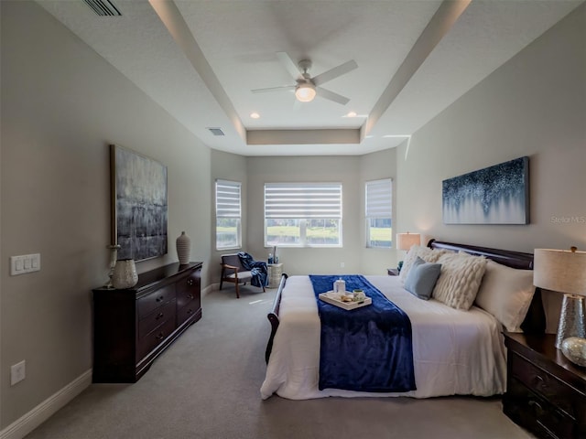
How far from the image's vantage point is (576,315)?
1.67 meters

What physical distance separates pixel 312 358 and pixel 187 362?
1.40 metres

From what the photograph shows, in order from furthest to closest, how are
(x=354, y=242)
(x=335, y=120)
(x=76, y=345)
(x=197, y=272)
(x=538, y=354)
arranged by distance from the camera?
1. (x=354, y=242)
2. (x=335, y=120)
3. (x=197, y=272)
4. (x=76, y=345)
5. (x=538, y=354)

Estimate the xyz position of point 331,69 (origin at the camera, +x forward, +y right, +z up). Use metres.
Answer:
(2.80, 0.42, 1.62)

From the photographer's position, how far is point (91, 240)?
237 cm

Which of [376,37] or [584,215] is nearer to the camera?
[584,215]

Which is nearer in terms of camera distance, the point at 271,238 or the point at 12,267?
the point at 12,267

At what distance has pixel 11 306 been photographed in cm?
172

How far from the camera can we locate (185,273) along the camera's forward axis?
3.36m

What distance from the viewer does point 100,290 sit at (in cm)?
232

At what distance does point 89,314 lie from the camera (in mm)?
2334

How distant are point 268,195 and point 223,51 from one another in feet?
11.5

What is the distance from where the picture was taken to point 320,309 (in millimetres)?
2305

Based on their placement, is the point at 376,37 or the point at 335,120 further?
the point at 335,120

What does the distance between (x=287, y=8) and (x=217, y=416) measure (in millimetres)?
3316

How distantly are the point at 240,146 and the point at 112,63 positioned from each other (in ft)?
9.23

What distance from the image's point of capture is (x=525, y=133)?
2.31 meters

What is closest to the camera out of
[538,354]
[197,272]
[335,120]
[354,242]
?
[538,354]

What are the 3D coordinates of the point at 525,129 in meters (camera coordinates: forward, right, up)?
(2.31, 2.05, 0.80)

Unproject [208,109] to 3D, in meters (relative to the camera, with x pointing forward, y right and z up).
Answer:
(3.53, -1.15, 1.49)

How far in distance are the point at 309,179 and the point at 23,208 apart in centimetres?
482

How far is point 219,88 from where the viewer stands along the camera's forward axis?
3.38 m

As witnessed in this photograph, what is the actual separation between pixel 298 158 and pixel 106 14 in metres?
4.30
